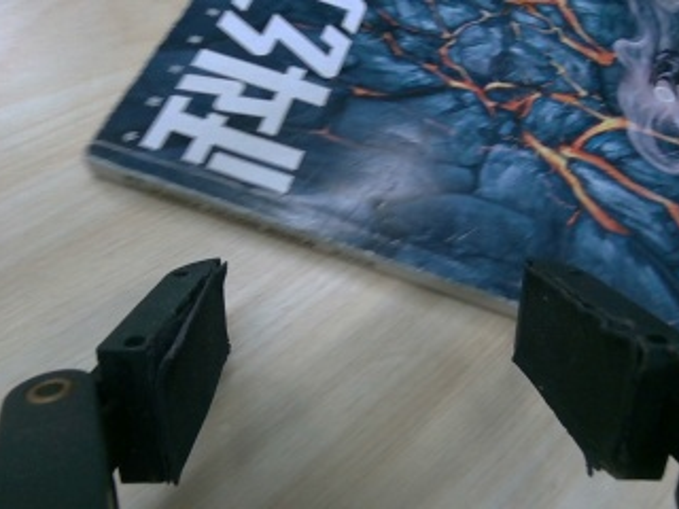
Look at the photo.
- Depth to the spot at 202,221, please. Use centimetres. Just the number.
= 12.4
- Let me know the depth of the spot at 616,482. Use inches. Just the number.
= 4.3
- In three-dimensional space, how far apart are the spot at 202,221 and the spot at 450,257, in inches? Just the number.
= 2.6
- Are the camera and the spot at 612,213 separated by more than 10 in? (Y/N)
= N
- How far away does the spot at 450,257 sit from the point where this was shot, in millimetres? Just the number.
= 122
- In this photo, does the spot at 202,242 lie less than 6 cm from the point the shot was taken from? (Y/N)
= N
